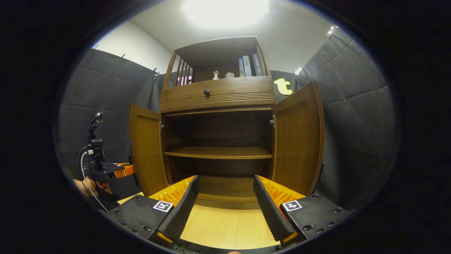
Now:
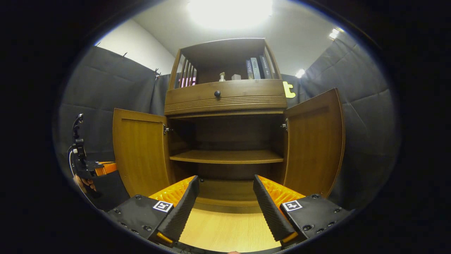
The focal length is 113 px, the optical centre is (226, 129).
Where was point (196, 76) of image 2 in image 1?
[192, 74]
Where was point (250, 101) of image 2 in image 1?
[238, 98]
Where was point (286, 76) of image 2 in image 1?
[284, 73]
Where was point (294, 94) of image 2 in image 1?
[290, 91]
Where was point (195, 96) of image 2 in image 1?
[187, 94]
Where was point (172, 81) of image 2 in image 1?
[167, 80]
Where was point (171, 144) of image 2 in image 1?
[167, 140]
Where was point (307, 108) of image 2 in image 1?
[290, 103]
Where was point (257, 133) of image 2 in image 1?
[250, 129]
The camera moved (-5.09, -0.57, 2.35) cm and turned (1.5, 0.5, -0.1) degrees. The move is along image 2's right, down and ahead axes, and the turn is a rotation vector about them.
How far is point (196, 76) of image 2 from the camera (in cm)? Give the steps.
Same point in image 1: (192, 74)
Lens distortion: too large to triangulate
Depth ≈ 86.5 cm
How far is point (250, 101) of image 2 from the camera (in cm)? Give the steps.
Same point in image 1: (238, 98)
Lens distortion: too large to triangulate
Depth ≈ 43.1 cm
